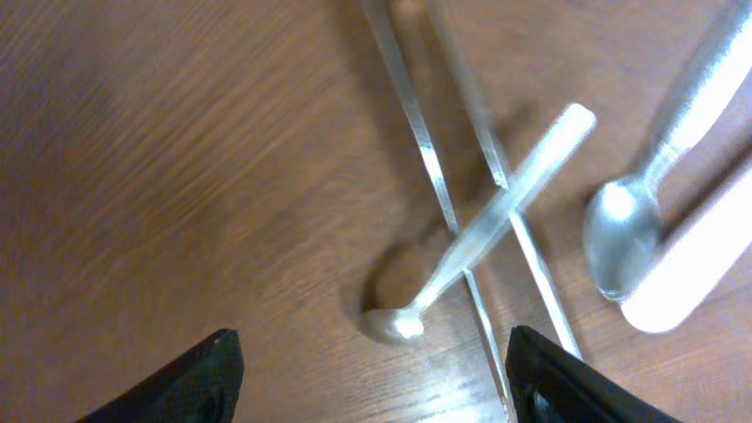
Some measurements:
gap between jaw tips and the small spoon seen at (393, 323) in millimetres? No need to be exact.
approx. 93mm
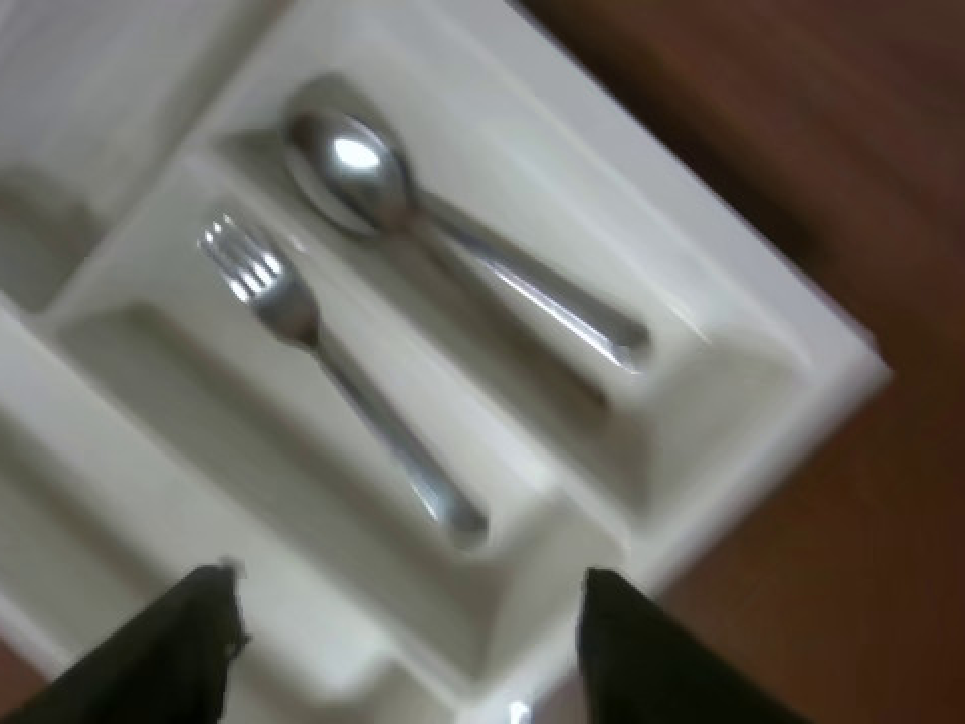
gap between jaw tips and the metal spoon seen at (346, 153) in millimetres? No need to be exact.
approx. 218mm
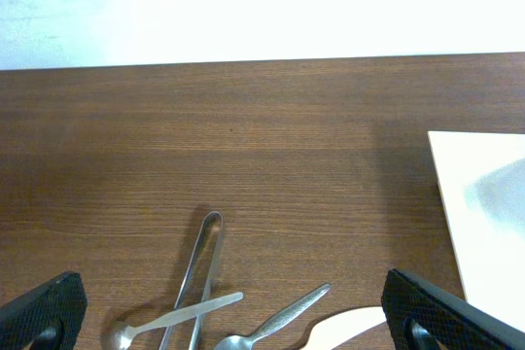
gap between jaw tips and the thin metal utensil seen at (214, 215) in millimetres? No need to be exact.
approx. 247mm
